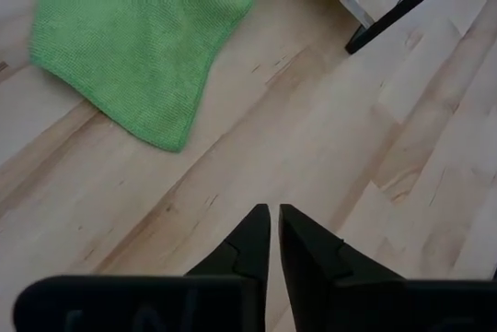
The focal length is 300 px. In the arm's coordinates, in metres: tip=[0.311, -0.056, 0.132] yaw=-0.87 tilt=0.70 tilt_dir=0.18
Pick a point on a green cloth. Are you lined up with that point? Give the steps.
Green cloth: pixel (130, 50)
Where the gripper would land, going straight down: (189, 233)
Error right in the picture ~ -0.059 m
Error up in the picture ~ 0.139 m
Picture right, in the arm's axes = (cos(yaw), sin(yaw)) = (cos(-0.87), sin(-0.87)) = (0.645, -0.764)
Picture up, in the arm's axes = (-sin(yaw), cos(yaw)) = (0.764, 0.645)
Move = error right * picture right + error up * picture up = -0.059 * (0.645, -0.764) + 0.139 * (0.764, 0.645) = (0.068, 0.135) m
New position = tip + move = (0.311, -0.056) + (0.068, 0.135) = (0.379, 0.079) m
Length of the move = sqrt(0.068**2 + 0.135**2) = 0.151 m
Lined up (within 0.02 m)? 0.151 >= 0.02, so no
